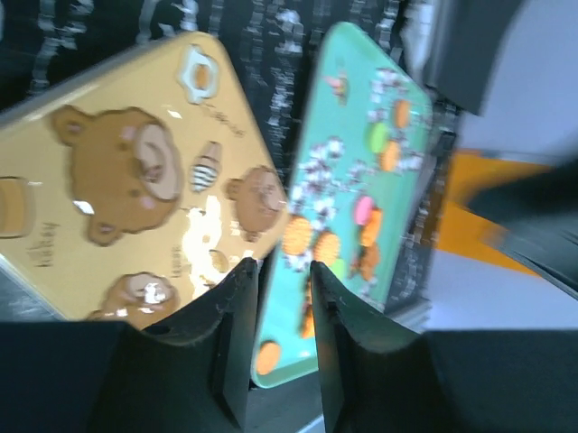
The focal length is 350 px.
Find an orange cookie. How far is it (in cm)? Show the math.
Location: (298, 234)
Opposite edges: (292, 254), (302, 217)
Apparent size = √((302 - 292)² + (254 - 217)²) = 38 px
Real size ≈ 4.7 cm
Depth = focal length × real size / apparent size = 350 × 4.7 / 38 = 43.3 cm
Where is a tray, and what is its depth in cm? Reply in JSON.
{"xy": [362, 144], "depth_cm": 49.7}
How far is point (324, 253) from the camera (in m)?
0.469
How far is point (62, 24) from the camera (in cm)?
22.2
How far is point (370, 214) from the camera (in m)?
0.540
